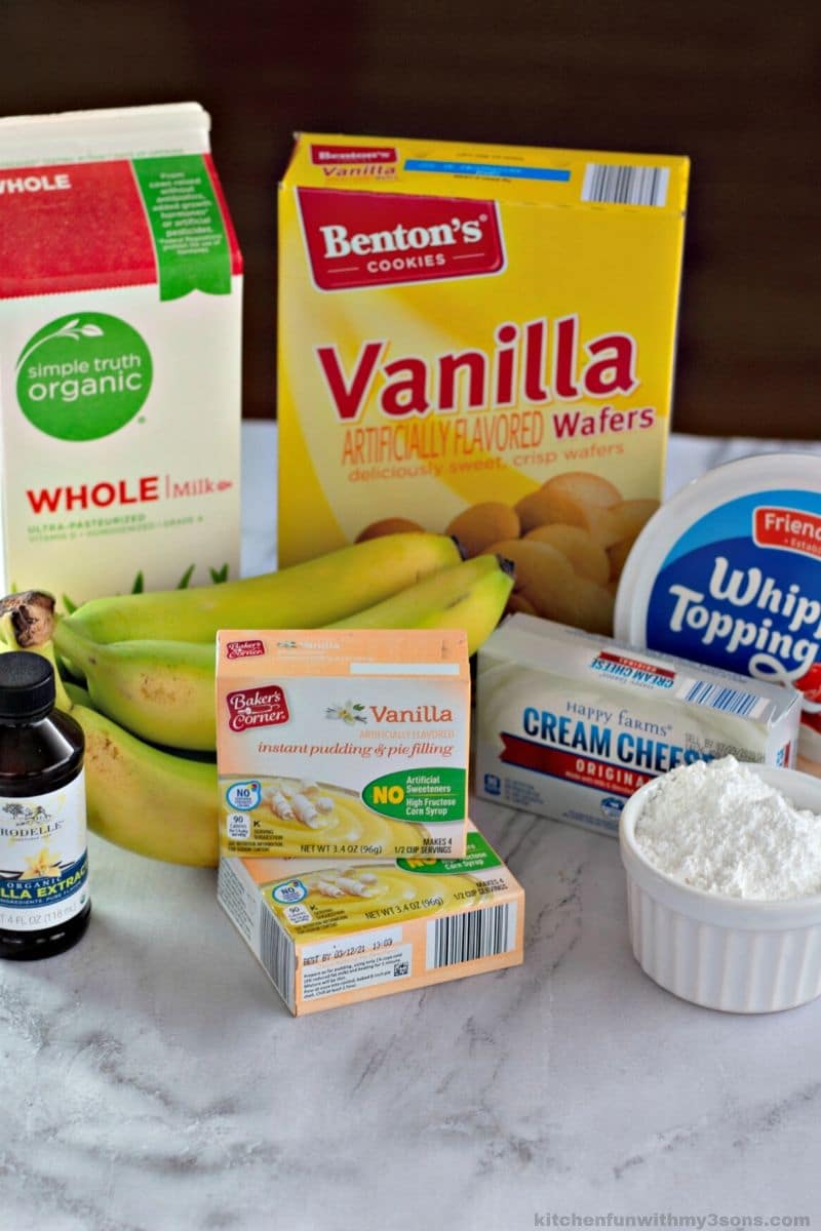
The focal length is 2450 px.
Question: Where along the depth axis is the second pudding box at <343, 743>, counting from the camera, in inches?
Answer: It's about 32.7 inches away.

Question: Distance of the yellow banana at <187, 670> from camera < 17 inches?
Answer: no

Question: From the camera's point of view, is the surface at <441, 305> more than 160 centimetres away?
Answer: no

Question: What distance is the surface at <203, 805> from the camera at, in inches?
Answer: I'd say 33.9 inches.

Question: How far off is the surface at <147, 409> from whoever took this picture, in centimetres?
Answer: 91.2 centimetres or so.

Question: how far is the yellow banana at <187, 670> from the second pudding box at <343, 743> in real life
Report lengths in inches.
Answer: Estimated: 3.1 inches.

